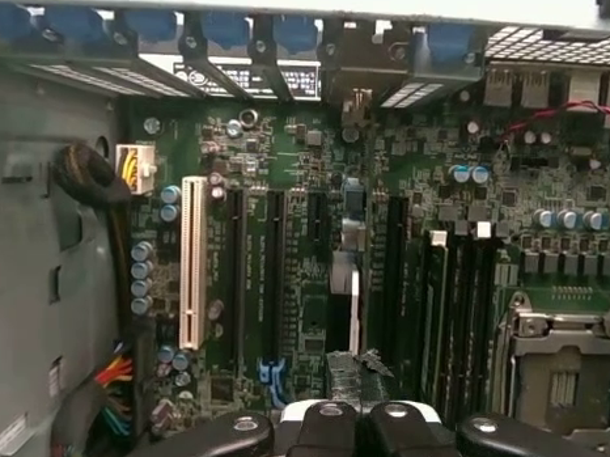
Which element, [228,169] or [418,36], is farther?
[228,169]

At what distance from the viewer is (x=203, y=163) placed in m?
0.262

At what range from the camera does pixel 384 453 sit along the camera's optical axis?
9.7 centimetres

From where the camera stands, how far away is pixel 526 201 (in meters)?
0.259

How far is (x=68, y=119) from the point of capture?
21.3 centimetres

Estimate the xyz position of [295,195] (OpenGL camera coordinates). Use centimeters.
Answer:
(-0.5, 1.7, -26.3)

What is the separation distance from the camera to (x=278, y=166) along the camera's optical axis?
0.262 meters

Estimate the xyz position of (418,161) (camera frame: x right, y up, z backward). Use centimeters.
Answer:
(5.8, 3.4, -25.9)

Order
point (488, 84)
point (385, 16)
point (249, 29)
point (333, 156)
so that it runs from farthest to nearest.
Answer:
1. point (333, 156)
2. point (488, 84)
3. point (249, 29)
4. point (385, 16)

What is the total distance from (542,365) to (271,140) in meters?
0.185

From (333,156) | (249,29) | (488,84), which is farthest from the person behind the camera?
(333,156)

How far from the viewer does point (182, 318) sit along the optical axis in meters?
0.259

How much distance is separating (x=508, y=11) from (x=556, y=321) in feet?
0.670

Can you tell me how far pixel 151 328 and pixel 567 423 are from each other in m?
0.226

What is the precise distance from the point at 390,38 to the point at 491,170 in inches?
5.33

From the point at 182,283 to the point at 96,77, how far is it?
10.8cm

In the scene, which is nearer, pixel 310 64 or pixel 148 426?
pixel 310 64

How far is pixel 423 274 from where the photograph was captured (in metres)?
0.265

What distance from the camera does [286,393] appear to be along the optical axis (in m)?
0.276

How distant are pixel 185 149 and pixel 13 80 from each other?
0.314ft

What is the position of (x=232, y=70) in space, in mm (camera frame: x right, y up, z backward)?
(-24, 53, -171)

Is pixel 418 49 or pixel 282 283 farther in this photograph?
pixel 282 283

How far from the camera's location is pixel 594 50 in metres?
0.189
